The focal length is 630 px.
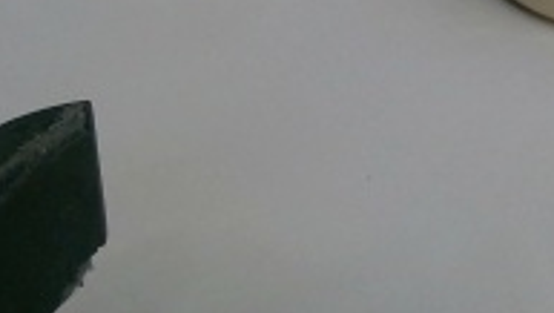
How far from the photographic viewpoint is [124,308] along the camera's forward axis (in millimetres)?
183

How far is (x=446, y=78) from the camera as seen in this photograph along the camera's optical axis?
27.5cm

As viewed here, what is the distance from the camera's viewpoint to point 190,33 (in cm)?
27.9

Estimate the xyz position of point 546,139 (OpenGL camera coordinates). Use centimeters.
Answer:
(11.4, 0.7, -25.2)

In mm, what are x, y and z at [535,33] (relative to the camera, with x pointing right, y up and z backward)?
(137, 65, -312)

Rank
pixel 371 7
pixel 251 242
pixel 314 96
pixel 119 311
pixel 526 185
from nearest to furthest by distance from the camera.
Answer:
pixel 119 311 → pixel 251 242 → pixel 526 185 → pixel 314 96 → pixel 371 7

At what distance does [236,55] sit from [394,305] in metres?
0.130

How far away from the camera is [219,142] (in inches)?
9.16

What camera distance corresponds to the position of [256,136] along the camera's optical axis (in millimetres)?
236

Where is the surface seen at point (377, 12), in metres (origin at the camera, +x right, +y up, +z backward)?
(0.051, 0.073, -0.309)

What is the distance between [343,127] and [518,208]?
7.2 cm

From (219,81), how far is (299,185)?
6.2 centimetres

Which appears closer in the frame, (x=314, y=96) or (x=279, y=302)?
(x=279, y=302)

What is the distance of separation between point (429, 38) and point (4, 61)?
0.610 feet

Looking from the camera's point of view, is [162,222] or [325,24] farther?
[325,24]

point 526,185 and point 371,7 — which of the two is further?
point 371,7

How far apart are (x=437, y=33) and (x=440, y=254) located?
13.7 centimetres

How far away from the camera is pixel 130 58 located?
0.261 meters

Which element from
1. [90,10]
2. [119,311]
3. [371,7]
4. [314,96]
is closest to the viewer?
[119,311]

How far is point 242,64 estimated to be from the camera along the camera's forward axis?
0.873 feet

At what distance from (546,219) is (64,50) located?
0.654 feet

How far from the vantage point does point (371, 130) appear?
24.5 centimetres

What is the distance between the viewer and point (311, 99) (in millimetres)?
255
